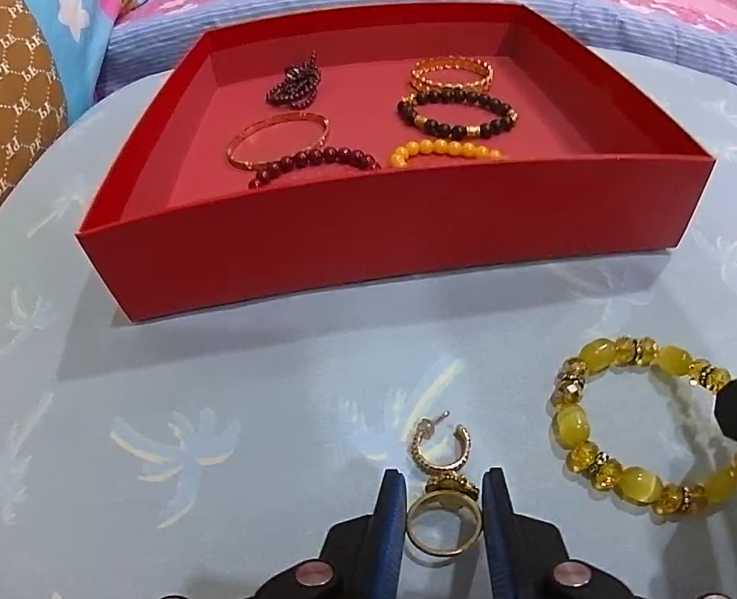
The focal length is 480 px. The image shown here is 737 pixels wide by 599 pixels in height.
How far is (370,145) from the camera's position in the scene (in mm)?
252

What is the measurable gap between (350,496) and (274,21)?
32.1cm

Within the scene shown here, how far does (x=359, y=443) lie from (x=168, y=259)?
0.092 meters

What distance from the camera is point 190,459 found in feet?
0.472

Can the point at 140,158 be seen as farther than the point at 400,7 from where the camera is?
No

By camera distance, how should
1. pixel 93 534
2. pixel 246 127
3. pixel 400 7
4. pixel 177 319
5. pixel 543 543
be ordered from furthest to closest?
pixel 400 7 → pixel 246 127 → pixel 177 319 → pixel 93 534 → pixel 543 543

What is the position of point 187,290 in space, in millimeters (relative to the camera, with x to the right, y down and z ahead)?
(-68, -5, 173)

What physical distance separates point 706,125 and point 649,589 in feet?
1.049

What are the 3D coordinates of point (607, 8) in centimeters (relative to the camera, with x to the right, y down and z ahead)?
(22.4, -30.7, 38.0)

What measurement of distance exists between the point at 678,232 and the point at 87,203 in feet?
1.029

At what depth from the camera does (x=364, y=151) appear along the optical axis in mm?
249

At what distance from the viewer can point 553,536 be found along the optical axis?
82mm

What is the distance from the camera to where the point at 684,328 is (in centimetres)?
15.9

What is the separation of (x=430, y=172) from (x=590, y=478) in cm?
10.7

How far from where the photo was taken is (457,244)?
172 millimetres

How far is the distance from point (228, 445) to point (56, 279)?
0.145 meters

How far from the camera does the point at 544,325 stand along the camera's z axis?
165mm

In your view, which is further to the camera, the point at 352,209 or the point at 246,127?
the point at 246,127

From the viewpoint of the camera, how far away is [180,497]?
136 mm

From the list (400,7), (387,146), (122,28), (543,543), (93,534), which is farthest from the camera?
(122,28)

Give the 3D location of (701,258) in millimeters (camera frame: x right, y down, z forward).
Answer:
(151, -23, 182)

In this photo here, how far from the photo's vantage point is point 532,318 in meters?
0.168
